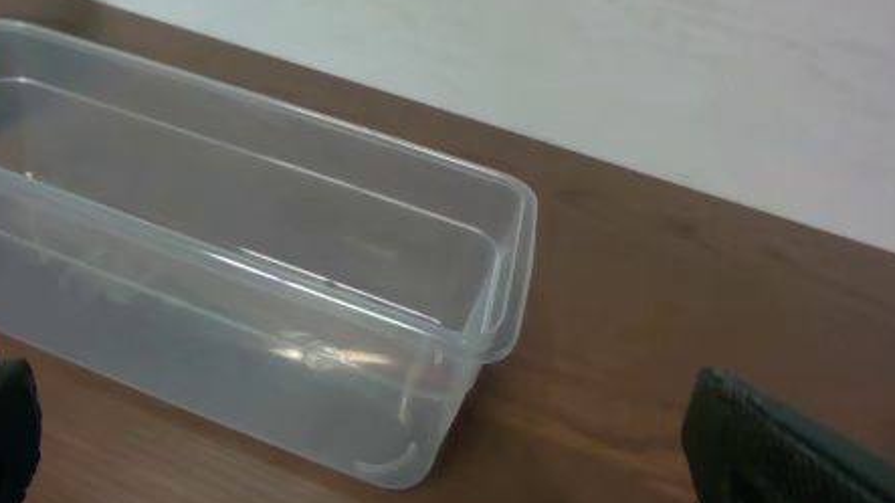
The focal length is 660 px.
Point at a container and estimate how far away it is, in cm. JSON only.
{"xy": [196, 273], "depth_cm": 24.2}
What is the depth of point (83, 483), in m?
0.254
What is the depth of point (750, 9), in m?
0.502
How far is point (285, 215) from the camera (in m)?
0.369
